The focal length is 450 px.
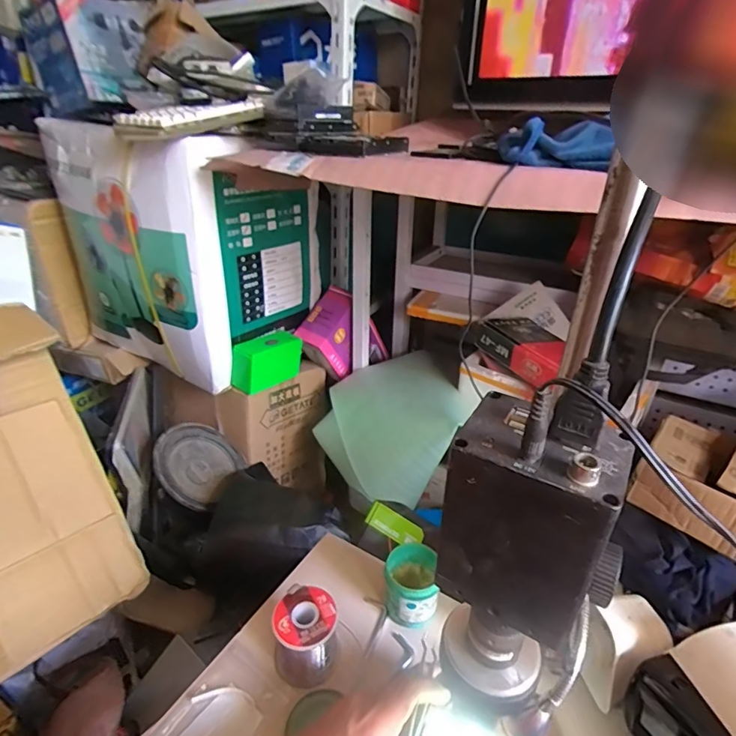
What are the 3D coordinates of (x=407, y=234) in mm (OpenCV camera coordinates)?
(103, -349, 1182)

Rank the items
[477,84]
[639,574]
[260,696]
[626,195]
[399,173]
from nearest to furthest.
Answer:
[626,195]
[260,696]
[399,173]
[639,574]
[477,84]

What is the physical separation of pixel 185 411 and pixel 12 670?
0.68 m

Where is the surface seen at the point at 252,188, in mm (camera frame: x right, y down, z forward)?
(-222, -346, 874)

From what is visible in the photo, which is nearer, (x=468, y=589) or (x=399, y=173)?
(x=468, y=589)

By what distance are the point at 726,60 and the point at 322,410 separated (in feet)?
3.58

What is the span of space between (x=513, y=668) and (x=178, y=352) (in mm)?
907

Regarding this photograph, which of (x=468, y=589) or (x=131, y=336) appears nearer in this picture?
(x=468, y=589)

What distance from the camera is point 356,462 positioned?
1065 mm

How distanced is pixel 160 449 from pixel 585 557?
0.90m

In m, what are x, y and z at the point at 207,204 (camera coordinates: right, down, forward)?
(-0.286, -0.290, 0.806)

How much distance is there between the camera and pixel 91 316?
1177 millimetres

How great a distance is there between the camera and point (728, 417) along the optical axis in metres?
1.19

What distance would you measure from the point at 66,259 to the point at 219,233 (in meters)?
0.58

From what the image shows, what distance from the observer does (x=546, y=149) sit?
575 millimetres

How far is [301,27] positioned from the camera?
104.3 centimetres

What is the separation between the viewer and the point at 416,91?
1279mm

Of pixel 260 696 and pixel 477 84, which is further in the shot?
pixel 477 84

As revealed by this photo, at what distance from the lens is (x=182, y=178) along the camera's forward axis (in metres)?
0.76

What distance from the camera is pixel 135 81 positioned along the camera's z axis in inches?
36.25

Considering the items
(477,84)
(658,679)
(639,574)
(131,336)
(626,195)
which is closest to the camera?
(626,195)

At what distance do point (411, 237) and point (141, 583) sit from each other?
95.8 cm

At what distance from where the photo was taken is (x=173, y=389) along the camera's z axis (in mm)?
1181
